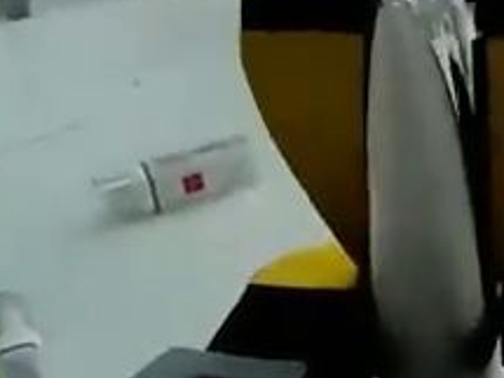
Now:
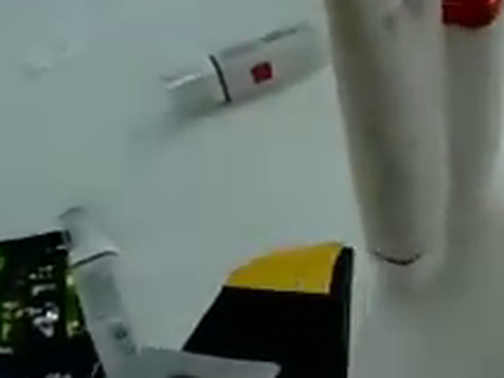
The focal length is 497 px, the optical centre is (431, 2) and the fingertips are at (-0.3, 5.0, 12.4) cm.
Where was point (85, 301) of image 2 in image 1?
out of view
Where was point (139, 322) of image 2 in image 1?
out of view
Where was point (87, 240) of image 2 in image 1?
[11, 328]
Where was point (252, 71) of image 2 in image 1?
[183, 181]
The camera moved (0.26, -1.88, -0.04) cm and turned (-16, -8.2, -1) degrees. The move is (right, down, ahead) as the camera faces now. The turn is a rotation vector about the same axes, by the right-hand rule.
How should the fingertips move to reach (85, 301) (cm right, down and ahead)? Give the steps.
Match in image 1: out of view, so can't triangulate
Depth by eye ≈ 14.6 cm
Right of the camera ≈ -15.0 cm
Down from the camera ≈ 12.9 cm
Offset = (right, down, depth) - fingertips = (-15.0, 12.9, 14.6) - (-0.3, 5.0, 12.4) = (-14.7, 7.9, 2.2) cm
If I closed now, would that point be between the fingertips? no
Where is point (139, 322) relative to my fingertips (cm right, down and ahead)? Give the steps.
Match in image 1: out of view, so can't triangulate
Depth by eye ≈ 16.7 cm
Right of the camera ≈ -13.7 cm
Down from the camera ≈ 15.0 cm
Offset = (right, down, depth) - fingertips = (-13.7, 15.0, 16.7) - (-0.3, 5.0, 12.4) = (-13.4, 10.0, 4.3) cm
If I closed now, would that point be between the fingertips? no
